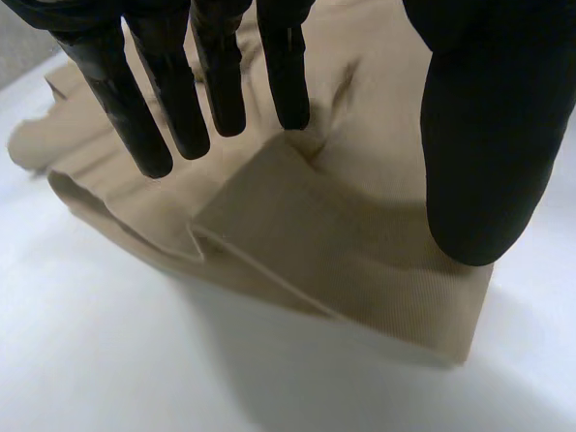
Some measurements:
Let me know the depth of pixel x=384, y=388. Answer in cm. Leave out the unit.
14.9
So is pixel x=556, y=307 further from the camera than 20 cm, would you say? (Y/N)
N
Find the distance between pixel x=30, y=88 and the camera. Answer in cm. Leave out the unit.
58.2
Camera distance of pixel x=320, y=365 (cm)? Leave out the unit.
15.8
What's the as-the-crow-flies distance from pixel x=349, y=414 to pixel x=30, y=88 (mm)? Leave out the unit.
665
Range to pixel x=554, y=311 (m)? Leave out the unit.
0.157
